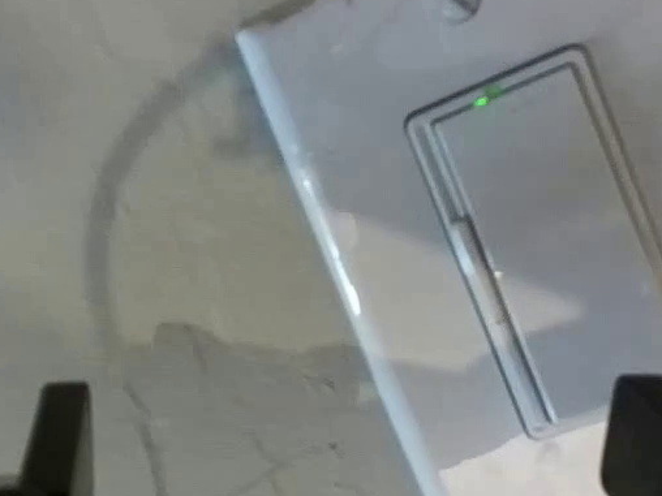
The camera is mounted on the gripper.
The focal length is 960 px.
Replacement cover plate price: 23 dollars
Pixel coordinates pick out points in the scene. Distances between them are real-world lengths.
Q1. Point <559, 307> and point <627, 136>: distance? No need to be exact. Reply in plain English.
A1. roughly 3 cm

Q2. Estimate depth: point <627, 136>. No need to be exact. Reply in plain English.
A2. Point <627, 136> sits about 18 cm away.

Q3. What's the camera depth reading for the switch located at <558, 246>? No need to be exact. Reply in plain English.
A3. About 18 cm from the camera.

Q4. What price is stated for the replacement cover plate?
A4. 23 dollars

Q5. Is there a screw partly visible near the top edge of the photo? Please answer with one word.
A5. Yes

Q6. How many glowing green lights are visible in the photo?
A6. There is one glowing green light.

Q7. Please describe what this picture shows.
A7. The picture shows a close, tilted view of a pale switch plate with a rectangular paddle and a small lit indicator, mounted on a marked wall, with dark gripper tips at the lower edges.

